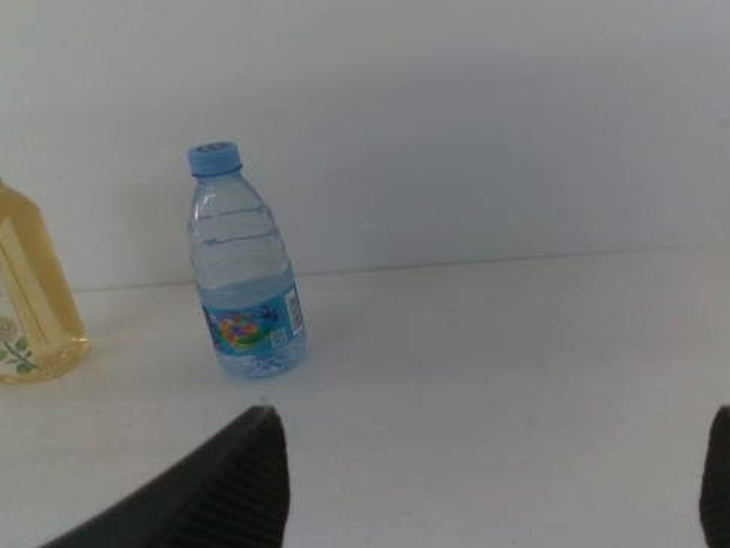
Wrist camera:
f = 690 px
How far away from the viewer does the bottle near column 241, row 261 sit? [centimetres] Digits only. -> 47.5
If you measured the bottle near column 241, row 261 with a tape, what would you get along its longest side? [centimetres] Digits only. -> 16.9
Grasp planning: width of the bottle near column 241, row 261? [centimetres] Digits only. -> 6.1
